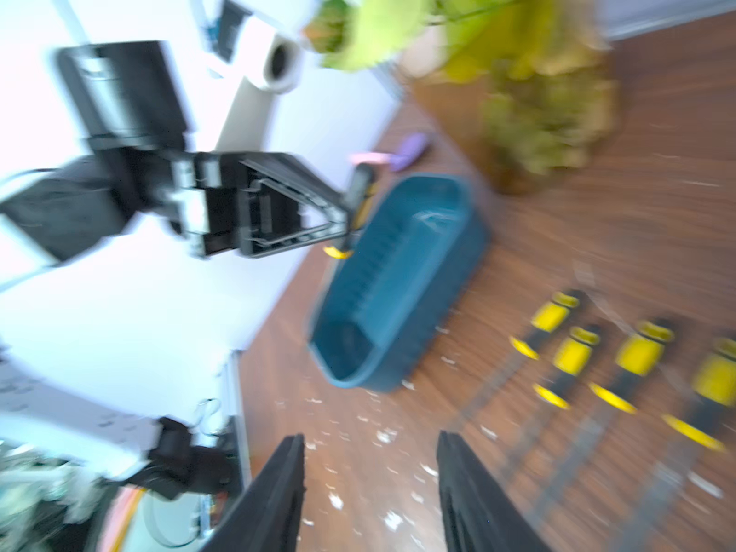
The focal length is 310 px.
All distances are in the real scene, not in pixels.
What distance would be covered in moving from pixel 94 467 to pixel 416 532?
0.40 m

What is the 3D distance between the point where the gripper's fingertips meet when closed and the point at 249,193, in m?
0.17

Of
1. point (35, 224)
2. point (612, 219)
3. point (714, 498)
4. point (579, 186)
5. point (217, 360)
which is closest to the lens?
point (714, 498)

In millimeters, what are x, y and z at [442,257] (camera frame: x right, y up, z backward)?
(71, 16, -303)

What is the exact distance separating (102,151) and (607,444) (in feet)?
1.29

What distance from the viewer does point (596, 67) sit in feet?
0.92

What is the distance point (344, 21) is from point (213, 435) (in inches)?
26.82

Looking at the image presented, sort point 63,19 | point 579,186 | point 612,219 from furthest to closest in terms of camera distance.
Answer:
point 63,19, point 579,186, point 612,219

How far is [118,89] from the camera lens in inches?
7.76

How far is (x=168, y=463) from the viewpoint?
0.41 metres

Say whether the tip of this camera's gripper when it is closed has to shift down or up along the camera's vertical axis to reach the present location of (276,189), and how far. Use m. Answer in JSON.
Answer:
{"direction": "up", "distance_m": 0.104}

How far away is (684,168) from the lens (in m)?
0.25

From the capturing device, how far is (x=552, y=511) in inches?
8.26

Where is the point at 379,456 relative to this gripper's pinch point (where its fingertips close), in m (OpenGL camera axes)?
(0.015, -0.126, -0.233)

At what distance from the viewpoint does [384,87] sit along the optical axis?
0.73 meters

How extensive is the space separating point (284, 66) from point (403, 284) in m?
0.28

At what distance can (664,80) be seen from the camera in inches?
11.78

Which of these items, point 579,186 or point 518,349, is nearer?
point 518,349

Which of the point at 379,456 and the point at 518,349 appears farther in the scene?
the point at 379,456

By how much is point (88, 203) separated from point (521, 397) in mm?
360

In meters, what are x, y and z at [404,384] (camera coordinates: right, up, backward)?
(0.040, -0.112, -0.346)

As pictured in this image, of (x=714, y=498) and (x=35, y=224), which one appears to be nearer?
(x=714, y=498)

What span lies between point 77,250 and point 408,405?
0.32 meters

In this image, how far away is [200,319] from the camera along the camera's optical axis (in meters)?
0.69

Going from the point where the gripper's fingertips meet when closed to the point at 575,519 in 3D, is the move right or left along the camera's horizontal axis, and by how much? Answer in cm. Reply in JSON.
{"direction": "right", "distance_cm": 13.4}

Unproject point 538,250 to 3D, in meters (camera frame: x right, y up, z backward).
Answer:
(0.164, 0.022, -0.307)

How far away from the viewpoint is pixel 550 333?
26.4cm
